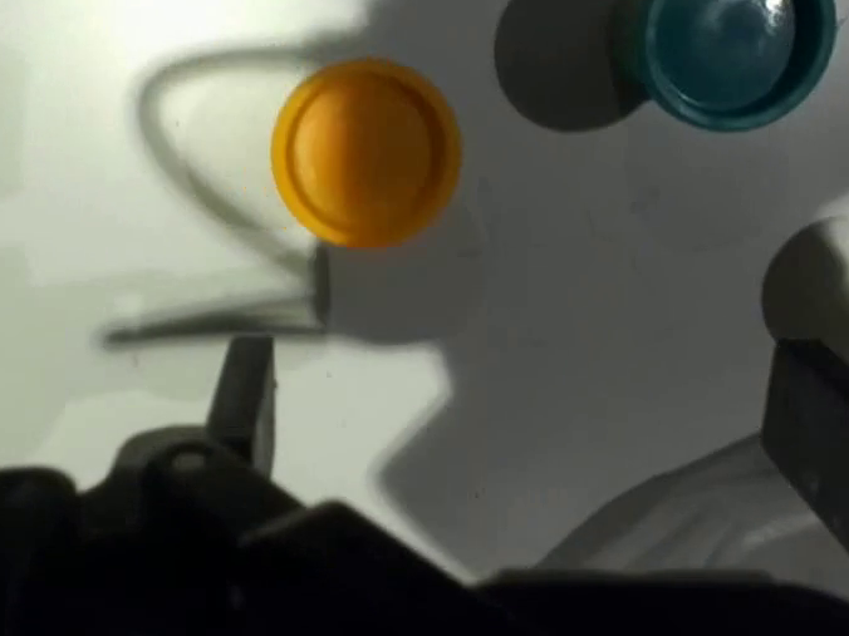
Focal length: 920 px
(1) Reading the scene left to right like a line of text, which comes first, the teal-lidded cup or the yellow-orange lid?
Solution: the yellow-orange lid
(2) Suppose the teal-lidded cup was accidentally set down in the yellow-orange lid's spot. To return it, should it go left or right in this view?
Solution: right
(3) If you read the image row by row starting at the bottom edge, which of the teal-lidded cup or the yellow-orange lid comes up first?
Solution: the yellow-orange lid
